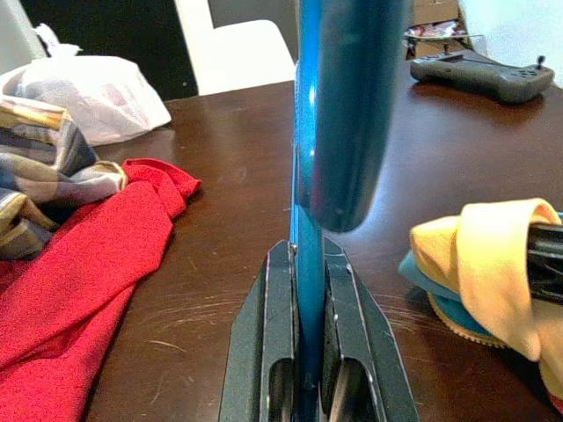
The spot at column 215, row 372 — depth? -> Approx. 25.7 cm.
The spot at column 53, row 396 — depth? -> Approx. 24.2 cm.
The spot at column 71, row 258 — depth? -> Approx. 31.9 cm.
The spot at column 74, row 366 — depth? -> Approx. 25.8 cm.
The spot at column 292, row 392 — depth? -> Approx. 6.7 cm.
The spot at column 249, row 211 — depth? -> Approx. 40.7 cm.
